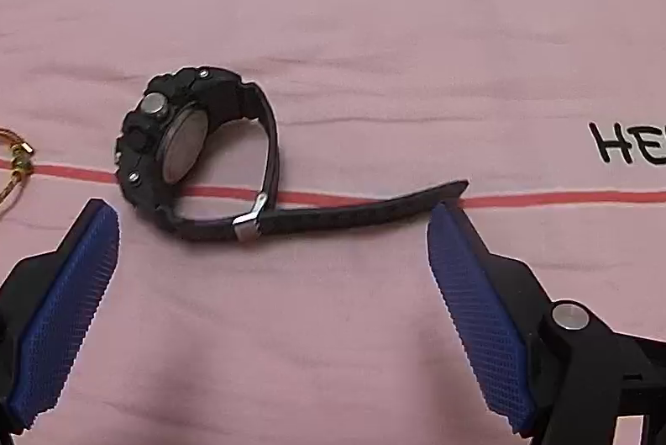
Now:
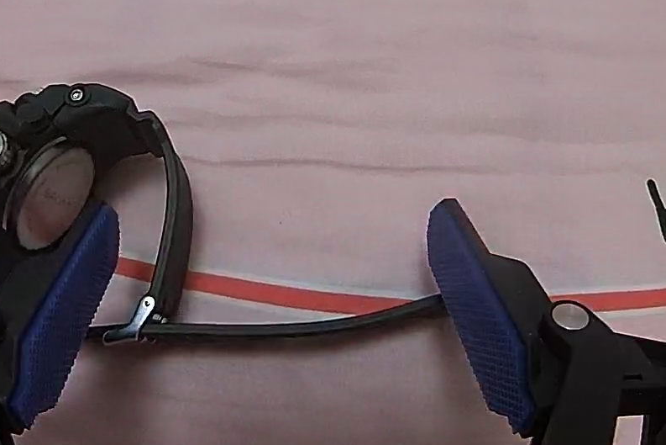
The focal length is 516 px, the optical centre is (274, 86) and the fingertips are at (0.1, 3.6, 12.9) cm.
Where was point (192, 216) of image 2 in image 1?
[278, 154]
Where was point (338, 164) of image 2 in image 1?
[372, 119]
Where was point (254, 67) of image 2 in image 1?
[307, 61]
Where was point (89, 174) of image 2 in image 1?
[204, 131]
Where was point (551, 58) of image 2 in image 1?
[521, 45]
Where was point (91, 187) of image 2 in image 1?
[204, 141]
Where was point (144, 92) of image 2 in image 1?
[241, 74]
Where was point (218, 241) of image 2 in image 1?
[295, 171]
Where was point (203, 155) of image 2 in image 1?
[279, 118]
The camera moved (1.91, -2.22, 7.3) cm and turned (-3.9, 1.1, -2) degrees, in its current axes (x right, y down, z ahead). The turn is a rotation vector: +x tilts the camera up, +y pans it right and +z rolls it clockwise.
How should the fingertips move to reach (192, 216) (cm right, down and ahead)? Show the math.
Match in image 1: (278, 154)
Lens distortion: small
With the camera's turn undone = (278, 154) rotated by (3.9, -1.1, 2) degrees = (266, 118)
Shift in y = 118 - 216 = -98 px
Pixels from centre = 118 - 86 = 32 px
Depth = (focal length × move down - pixels from centre × move ahead) / shift = (516 × (-2.22) - 32 × 7.3) / (-98) = (-1145.52 - 233.6) / (-98) = -1379.12 / (-98) = 14.1 cm
Right of the camera = (x - centre x) × depth / focal length = (192 - 274) × 14.1 / 516 = -2.2 cm
Down from the camera = (y - centre y) × depth / focal length = (216 - 86) × 14.1 / 516 = 3.6 cm
From the fingertips = (right, down, depth) - fingertips = (-2.2, 3.6, 14.1) - (0.1, 3.6, 12.9) = (-2.3, 0.0, 1.2) cm
Between the fingers? maybe
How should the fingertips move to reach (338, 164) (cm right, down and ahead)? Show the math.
Match in image 1: (372, 119)
Lens distortion: small
With the camera's turn undone = (372, 119) rotated by (3.9, -1.1, 2) degrees = (361, 87)
Shift in y = 87 - 164 = -77 px
Pixels from centre = 87 - 86 = 1 px
Depth = (focal length × move down - pixels from centre × move ahead) / shift = (516 × (-2.22) - 1 × 7.3) / (-77) = (-1145.52 - 7.3) / (-77) = -1152.82 / (-77) = 15.0 cm
Right of the camera = (x - centre x) × depth / focal length = (338 - 274) × 15.0 / 516 = 1.9 cm
Down from the camera = (y - centre y) × depth / focal length = (164 - 86) × 15.0 / 516 = 2.3 cm
From the fingertips = (right, down, depth) - fingertips = (1.9, 2.3, 15.0) - (0.1, 3.6, 12.9) = (1.8, -1.3, 2.1) cm
Between the fingers? no
